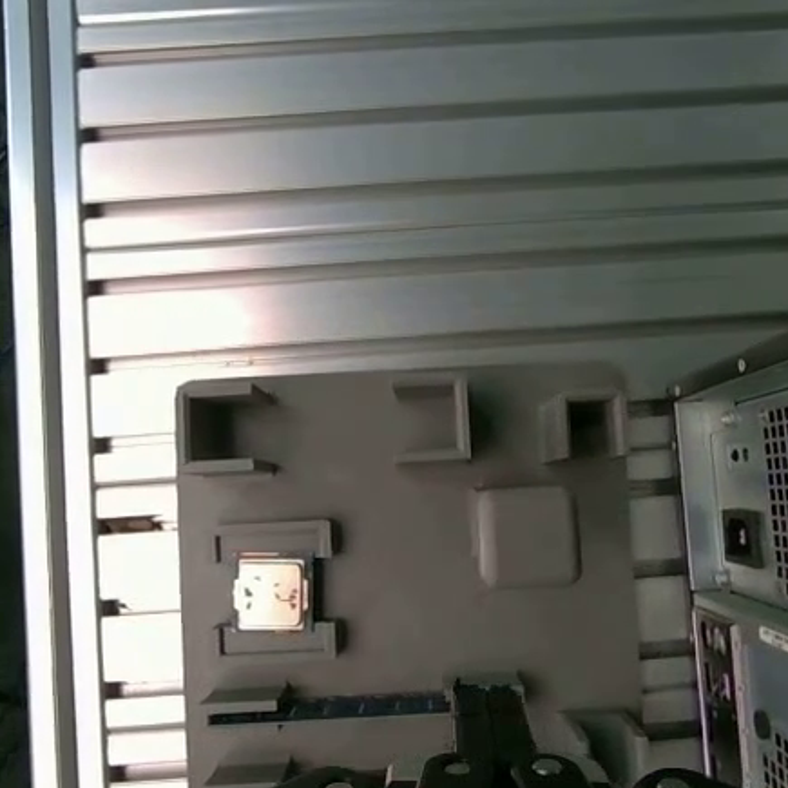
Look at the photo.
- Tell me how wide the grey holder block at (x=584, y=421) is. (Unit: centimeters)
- Looks like 4.0 cm.
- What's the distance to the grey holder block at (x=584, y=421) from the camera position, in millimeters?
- Maybe 340 mm.
